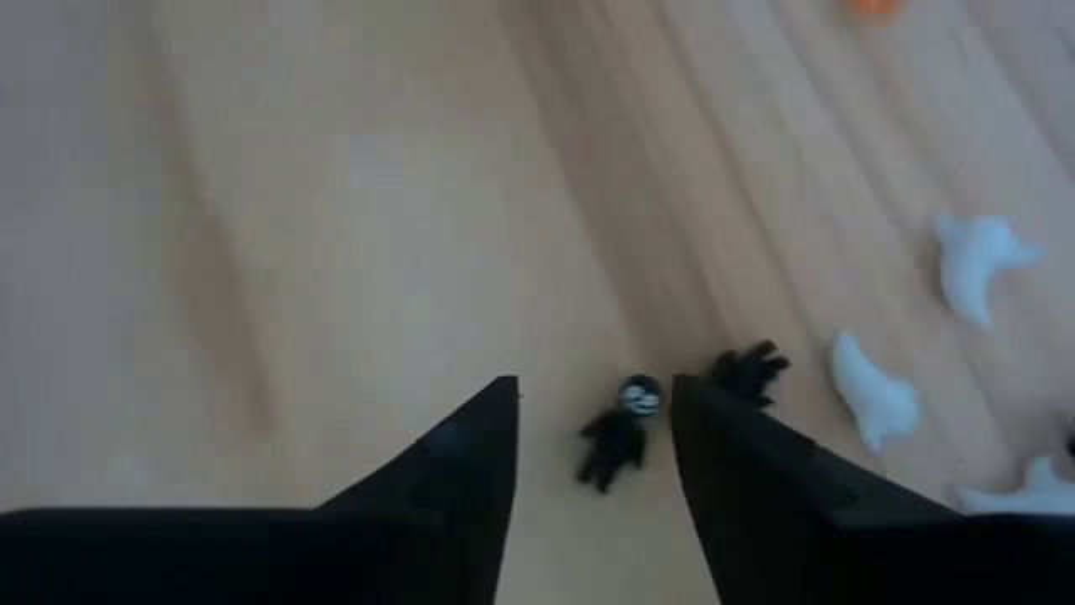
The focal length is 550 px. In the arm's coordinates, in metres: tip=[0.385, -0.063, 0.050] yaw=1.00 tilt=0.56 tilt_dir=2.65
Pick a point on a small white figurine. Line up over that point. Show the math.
Small white figurine: pixel (1047, 494)
Where the gripper would land: (588, 403)
Offset right in the image ≈ 0.125 m
Offset up in the image ≈ -0.026 m
Image right, in the arm's axes = (cos(yaw), sin(yaw)) = (cos(1.00), sin(1.00)) = (0.540, 0.841)
Image up, in the arm's axes = (-sin(yaw), cos(yaw)) = (-0.841, 0.540)
Move = offset right × image right + offset up × image up = 0.125 × (0.540, 0.841) + (-0.026) × (-0.841, 0.540) = (0.089, 0.091) m
Target = tip + move = (0.385, -0.063) + (0.089, 0.091) = (0.474, 0.028) m
Distance to move = √(0.089² + 0.091²) = 0.127 m
Lined up to begin with (within 0.02 m)? 0.127 ≥ 0.02, so no
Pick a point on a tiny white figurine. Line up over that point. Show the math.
Tiny white figurine: pixel (983, 251)
Where the gripper would land: (588, 403)
Offset right in the image ≈ 0.114 m
Offset up in the image ≈ 0.042 m
Image right, in the arm's axes = (cos(yaw), sin(yaw)) = (cos(1.00), sin(1.00)) = (0.540, 0.841)
Image up, in the arm's axes = (-sin(yaw), cos(yaw)) = (-0.841, 0.540)
Move = offset right × image right + offset up × image up = 0.114 × (0.540, 0.841) + 0.042 × (-0.841, 0.540) = (0.026, 0.119) m
Target = tip + move = (0.385, -0.063) + (0.026, 0.119) = (0.411, 0.056) m
Distance to move = √(0.026² + 0.119²) = 0.122 m
Lined up to begin with (within 0.02 m)? 0.122 ≥ 0.02, so no
